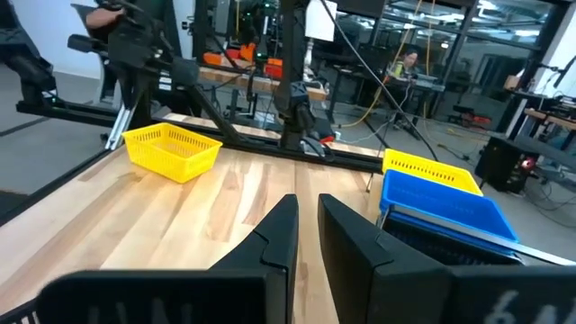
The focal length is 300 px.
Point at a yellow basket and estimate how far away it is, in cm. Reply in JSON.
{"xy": [184, 163], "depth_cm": 48.9}
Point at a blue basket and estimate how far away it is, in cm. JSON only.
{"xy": [464, 208], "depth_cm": 40.1}
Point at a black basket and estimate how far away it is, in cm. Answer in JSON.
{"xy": [453, 252], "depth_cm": 31.8}
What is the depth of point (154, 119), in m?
0.70
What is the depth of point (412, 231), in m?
0.32
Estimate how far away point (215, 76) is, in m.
1.60
